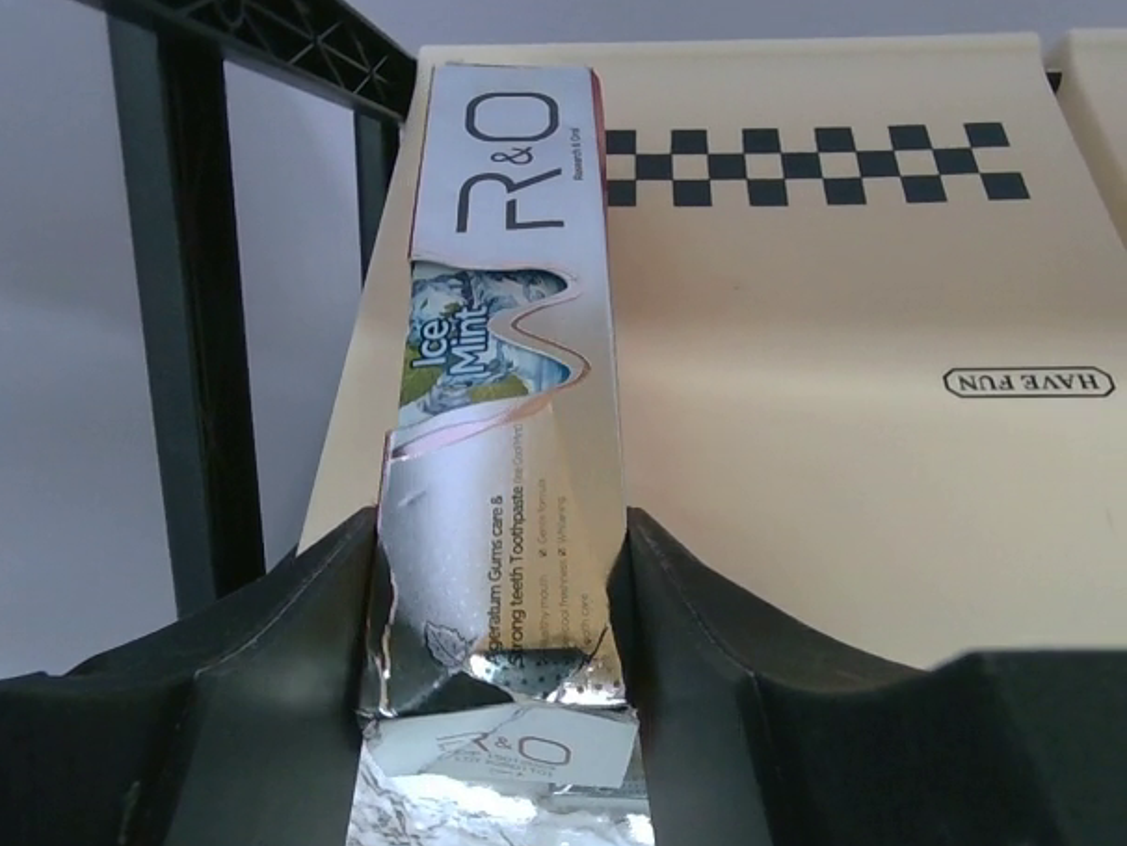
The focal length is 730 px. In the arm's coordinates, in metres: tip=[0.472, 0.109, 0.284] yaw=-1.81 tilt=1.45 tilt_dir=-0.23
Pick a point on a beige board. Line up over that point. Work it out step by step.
Beige board: at (930, 525)
Spot straight below the gripper: (505, 524)
Error right in the picture: about 0.099 m
Error up in the picture: about 0.011 m
Picture right, in the arm's axes = (cos(yaw), sin(yaw)) = (cos(-1.81), sin(-1.81)) = (-0.237, -0.972)
Picture up, in the arm's axes = (-sin(yaw), cos(yaw)) = (0.972, -0.237)
Move = error right * picture right + error up * picture up = 0.099 * (-0.237, -0.972) + 0.011 * (0.972, -0.237) = (-0.013, -0.099) m
Target = tip + move = (0.472, 0.109) + (-0.013, -0.099) = (0.459, 0.010) m
Distance to move = sqrt((-0.013)^2 + (-0.099)^2) = 0.100 m
Lined up to begin with (within 0.02 m)? 0.100 >= 0.02, so no
